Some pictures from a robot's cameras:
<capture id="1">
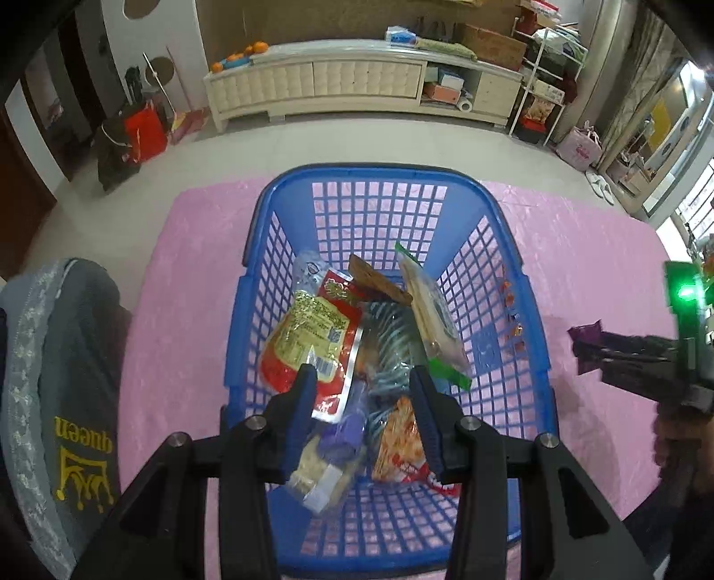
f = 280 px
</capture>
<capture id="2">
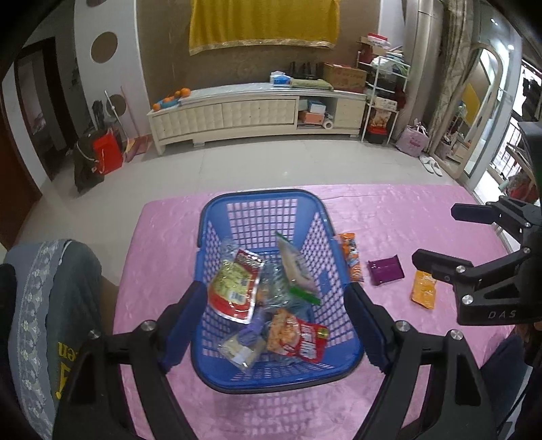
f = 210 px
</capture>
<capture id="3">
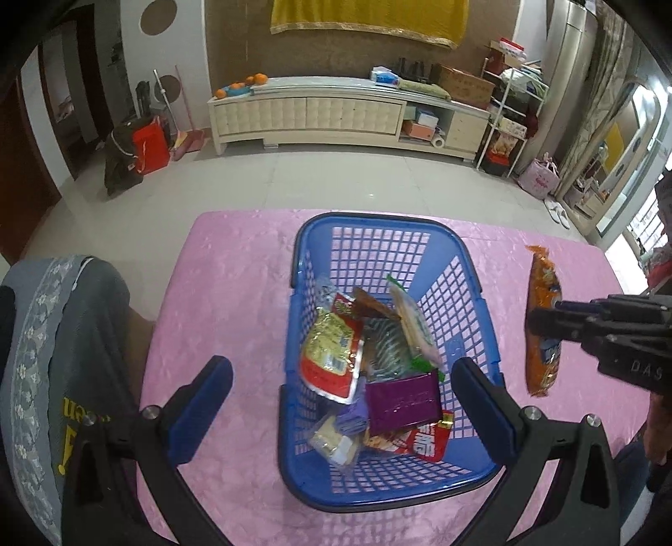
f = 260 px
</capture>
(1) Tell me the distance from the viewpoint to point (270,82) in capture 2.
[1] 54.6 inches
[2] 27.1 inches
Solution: 1
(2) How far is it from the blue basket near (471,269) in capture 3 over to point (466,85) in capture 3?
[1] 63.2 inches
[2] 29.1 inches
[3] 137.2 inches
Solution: 1
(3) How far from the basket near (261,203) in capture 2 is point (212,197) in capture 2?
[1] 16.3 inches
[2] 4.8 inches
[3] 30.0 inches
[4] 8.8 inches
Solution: 4
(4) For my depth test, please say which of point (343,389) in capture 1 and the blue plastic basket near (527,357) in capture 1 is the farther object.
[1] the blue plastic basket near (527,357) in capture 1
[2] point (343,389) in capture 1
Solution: 2
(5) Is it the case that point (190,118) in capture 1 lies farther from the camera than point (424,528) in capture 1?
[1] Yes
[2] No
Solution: 1
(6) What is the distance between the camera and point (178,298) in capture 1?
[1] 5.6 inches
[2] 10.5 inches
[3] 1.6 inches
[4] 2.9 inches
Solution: 2
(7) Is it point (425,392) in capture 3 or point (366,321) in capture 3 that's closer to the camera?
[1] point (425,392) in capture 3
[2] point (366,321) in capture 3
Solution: 1
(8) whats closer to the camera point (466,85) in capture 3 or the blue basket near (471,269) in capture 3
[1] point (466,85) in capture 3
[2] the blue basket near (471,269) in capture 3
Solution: 2
